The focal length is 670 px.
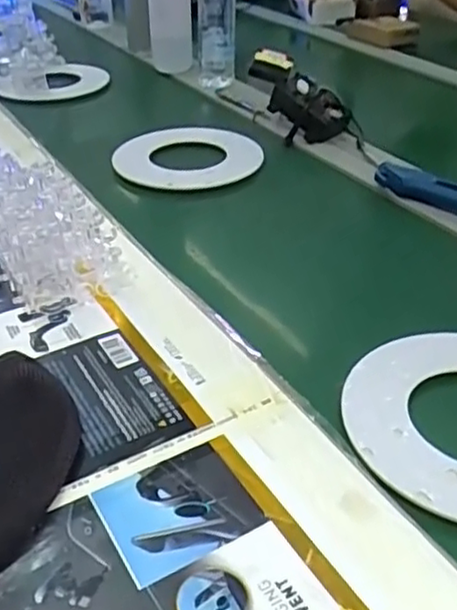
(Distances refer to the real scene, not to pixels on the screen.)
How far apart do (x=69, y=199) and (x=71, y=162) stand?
0.405 m

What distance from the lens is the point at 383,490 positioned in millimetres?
436

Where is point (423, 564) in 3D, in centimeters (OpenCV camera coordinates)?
(11.2, 15.0, 38.9)

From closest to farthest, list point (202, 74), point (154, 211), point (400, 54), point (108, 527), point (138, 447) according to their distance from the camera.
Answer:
point (108, 527), point (138, 447), point (154, 211), point (202, 74), point (400, 54)

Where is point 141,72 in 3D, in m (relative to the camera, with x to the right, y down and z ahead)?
(-0.158, -0.421, 1.227)

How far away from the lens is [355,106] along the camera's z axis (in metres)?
1.614

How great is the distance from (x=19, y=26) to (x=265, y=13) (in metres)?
0.608

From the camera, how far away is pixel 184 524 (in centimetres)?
41.8

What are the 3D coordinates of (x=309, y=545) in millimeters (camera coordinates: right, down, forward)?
(48, 145, 403)

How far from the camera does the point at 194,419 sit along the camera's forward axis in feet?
1.604

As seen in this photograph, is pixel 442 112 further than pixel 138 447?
Yes

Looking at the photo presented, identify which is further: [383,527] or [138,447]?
[138,447]

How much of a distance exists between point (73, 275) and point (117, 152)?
1.128 feet

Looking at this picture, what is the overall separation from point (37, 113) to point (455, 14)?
0.954 metres

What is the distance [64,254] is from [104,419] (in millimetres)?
169

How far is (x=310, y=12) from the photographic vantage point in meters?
1.444

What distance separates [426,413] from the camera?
1.639 feet

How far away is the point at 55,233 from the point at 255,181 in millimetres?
338

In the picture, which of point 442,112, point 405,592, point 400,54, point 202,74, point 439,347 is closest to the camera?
point 405,592

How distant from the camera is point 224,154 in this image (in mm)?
882

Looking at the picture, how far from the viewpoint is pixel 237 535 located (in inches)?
16.18

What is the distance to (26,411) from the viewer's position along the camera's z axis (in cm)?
42.9
